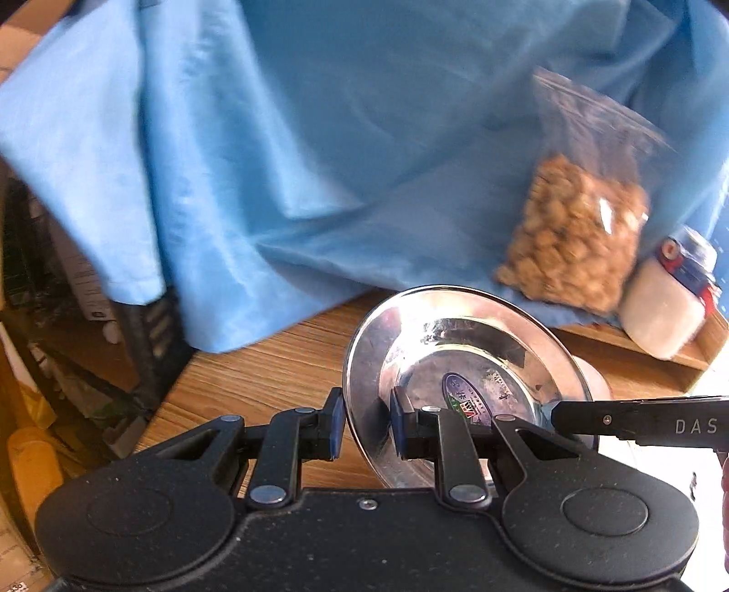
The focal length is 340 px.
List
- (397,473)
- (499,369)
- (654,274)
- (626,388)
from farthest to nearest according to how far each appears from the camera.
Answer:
(626,388), (654,274), (499,369), (397,473)

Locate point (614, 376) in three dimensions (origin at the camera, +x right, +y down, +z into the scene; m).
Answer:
(0.338, 0.085, 0.380)

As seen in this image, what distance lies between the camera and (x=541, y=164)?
30.4 centimetres

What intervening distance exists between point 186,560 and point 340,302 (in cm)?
34.0

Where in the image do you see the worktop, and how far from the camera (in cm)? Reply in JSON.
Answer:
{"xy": [273, 364], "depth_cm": 30.4}

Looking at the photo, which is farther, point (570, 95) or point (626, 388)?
point (626, 388)

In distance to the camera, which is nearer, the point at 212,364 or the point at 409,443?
the point at 409,443

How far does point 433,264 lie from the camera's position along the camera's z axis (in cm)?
35.5

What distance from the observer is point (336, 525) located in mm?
53

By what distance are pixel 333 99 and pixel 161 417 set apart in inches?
11.92

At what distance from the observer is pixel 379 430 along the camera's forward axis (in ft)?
0.471

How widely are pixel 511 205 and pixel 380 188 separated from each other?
15.2 centimetres

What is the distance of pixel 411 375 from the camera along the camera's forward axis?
179 millimetres

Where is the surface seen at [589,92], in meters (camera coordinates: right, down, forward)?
(0.229, -0.232, 0.243)

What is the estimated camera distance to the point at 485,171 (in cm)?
34.6

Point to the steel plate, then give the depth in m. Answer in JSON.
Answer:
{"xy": [464, 378], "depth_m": 0.187}

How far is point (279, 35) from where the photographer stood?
19.5cm

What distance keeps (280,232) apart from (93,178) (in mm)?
209

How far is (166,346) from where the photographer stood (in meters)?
0.295
